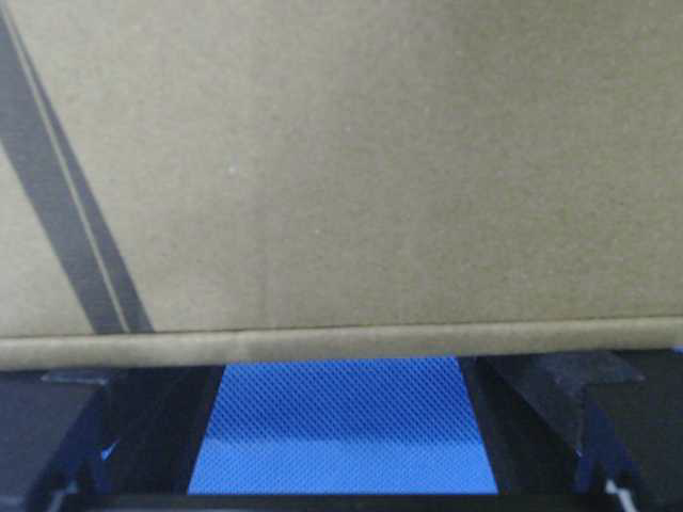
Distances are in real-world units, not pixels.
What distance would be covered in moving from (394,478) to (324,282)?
124mm

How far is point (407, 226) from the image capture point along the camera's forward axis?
8.7 centimetres

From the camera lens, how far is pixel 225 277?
90 millimetres

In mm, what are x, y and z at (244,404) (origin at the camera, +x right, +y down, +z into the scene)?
(-25, 38, 189)

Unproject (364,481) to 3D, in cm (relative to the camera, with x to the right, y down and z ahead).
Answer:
(0.8, 6.2, 19.8)

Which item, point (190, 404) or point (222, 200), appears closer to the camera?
point (222, 200)

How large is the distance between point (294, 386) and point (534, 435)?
8.2 centimetres

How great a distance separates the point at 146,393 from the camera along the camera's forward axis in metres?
0.103

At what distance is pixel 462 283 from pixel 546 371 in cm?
1.9

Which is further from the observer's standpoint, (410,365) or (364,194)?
(410,365)

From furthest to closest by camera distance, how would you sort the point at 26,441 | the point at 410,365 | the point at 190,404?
the point at 410,365
the point at 190,404
the point at 26,441

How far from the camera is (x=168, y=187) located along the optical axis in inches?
3.29

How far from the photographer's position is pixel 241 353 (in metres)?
0.094

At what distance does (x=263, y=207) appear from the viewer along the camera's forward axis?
0.085 metres

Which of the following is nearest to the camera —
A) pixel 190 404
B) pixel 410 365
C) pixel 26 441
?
pixel 26 441

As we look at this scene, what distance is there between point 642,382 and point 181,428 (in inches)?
3.02

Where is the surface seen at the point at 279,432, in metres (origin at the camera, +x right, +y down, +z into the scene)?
(-0.016, 0.046, 0.192)

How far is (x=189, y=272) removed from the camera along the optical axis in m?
0.090

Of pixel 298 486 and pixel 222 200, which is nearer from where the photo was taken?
pixel 222 200

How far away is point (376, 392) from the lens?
7.50 inches

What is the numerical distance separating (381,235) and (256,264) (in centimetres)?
1.6

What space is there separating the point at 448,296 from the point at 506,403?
0.145 feet

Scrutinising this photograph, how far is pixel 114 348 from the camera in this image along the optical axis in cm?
9.3
